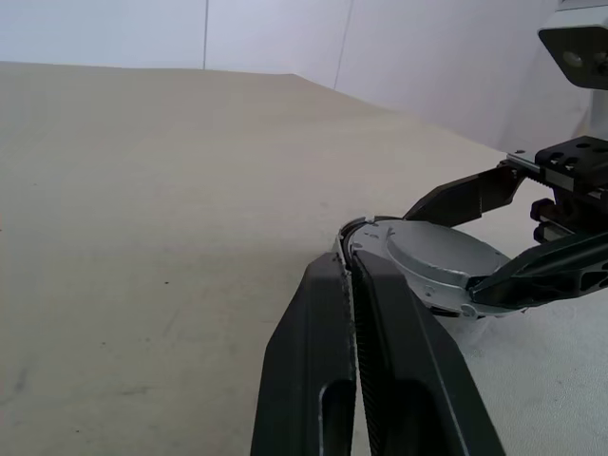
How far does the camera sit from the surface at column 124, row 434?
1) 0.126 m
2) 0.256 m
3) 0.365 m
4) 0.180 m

1

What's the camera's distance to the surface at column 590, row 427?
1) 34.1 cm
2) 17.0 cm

2

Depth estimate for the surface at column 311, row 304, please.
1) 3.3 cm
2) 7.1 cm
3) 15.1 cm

2

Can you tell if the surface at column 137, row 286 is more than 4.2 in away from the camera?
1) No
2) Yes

2

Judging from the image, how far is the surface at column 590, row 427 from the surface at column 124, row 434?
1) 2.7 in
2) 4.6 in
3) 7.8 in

3

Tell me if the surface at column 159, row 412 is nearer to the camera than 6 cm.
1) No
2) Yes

1

